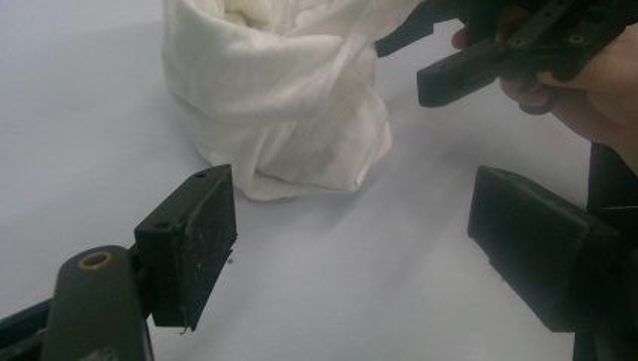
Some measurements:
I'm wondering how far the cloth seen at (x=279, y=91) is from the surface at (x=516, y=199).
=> My estimate is 98 mm.
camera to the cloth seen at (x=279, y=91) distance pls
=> 137 mm or so.
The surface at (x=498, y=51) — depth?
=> It's about 156 mm away.
